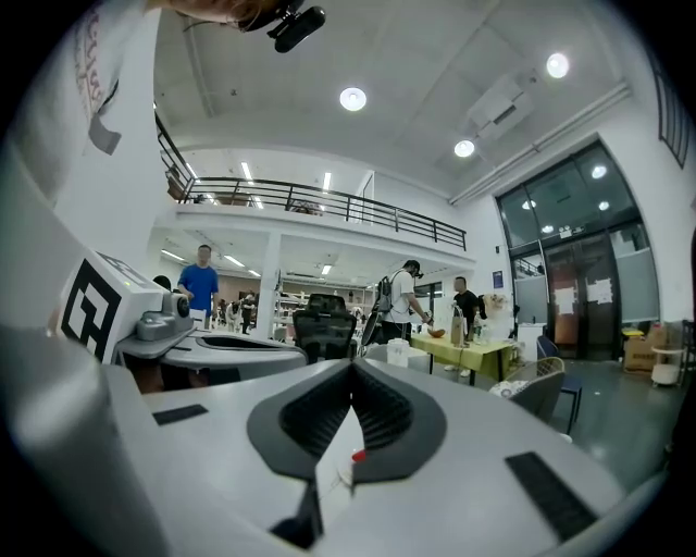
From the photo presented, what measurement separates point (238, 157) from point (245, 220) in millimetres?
2993

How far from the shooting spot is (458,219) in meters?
5.023

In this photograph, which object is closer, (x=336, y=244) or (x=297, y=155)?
(x=336, y=244)

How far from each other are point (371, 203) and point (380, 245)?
1.327 meters

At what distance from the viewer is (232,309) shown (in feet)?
13.620

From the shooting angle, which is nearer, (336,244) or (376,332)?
(376,332)

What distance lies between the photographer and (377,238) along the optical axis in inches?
147.05

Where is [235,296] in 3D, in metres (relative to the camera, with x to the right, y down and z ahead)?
(-4.945, 0.749, 6.161)

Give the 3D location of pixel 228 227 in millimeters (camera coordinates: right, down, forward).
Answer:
(-2544, -1062, 2880)

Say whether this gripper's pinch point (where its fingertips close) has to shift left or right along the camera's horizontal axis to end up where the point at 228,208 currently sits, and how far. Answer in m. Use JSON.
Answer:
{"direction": "left", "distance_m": 2.533}

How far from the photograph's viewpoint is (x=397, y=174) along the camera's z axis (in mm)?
4543

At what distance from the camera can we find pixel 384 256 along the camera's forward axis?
4.150 metres

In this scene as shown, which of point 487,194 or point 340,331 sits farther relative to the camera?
point 487,194

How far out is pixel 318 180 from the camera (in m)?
5.417

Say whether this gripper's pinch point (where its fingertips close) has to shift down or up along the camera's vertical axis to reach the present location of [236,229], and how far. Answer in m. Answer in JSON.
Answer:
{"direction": "up", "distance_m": 1.094}

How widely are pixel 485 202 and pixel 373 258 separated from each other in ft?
13.528

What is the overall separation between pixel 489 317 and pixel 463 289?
1.903 metres

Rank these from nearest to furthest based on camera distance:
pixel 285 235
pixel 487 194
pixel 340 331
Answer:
pixel 340 331, pixel 285 235, pixel 487 194

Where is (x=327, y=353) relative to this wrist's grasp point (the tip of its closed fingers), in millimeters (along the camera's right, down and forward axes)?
(-198, 596, 1253)

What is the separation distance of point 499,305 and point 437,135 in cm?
463.2

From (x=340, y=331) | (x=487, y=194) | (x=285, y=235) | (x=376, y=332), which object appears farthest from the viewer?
(x=487, y=194)

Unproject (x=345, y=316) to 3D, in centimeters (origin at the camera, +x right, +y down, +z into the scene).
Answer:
(-5.0, 30.9, 134.7)

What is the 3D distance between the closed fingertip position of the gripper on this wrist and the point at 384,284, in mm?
2011

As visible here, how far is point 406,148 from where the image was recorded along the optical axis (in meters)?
3.749

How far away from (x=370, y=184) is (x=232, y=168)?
183.80 inches

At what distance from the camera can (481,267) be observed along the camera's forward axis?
421.1 centimetres

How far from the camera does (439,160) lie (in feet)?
12.806
